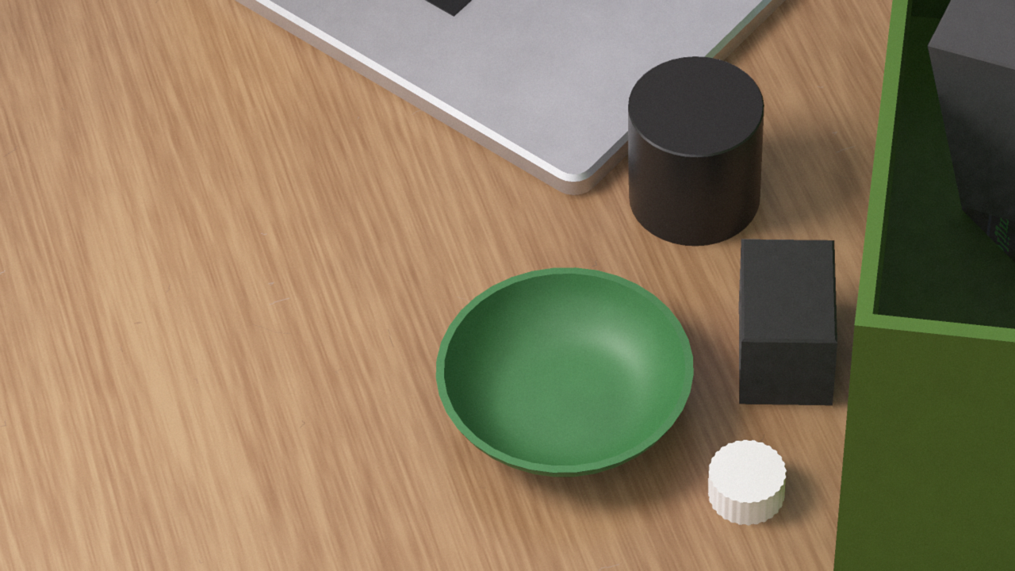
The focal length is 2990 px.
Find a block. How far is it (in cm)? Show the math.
Position in the image: (787, 322)
Edges: (788, 239), (788, 404)
Size in pixels = 404 − 239 = 165 px
Real size ≈ 6.1 cm
Depth = focal length × real size / size in pixels = 2990 × 6.1 / 165 = 110.5 cm
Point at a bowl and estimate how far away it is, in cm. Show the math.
Position in the image: (564, 371)
Edges: (436, 376), (692, 367)
Size in pixels = √((692 − 436)² + (376 − 367)²) = 256 px
Real size ≈ 9.3 cm
Depth = focal length × real size / size in pixels = 2990 × 9.3 / 256 = 108.6 cm
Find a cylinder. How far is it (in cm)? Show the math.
Position in the image: (695, 150)
Edges: (696, 56), (696, 245)
Size in pixels = 245 − 56 = 189 px
Real size ≈ 7.2 cm
Depth = focal length × real size / size in pixels = 2990 × 7.2 / 189 = 113.9 cm
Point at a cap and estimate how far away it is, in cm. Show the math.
Position in the image: (747, 482)
Edges: (746, 440), (746, 524)
Size in pixels = 524 − 440 = 84 px
Real size ≈ 3.1 cm
Depth = focal length × real size / size in pixels = 2990 × 3.1 / 84 = 110.3 cm
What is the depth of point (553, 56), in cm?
120.5
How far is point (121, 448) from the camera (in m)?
1.105
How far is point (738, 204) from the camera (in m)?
1.144
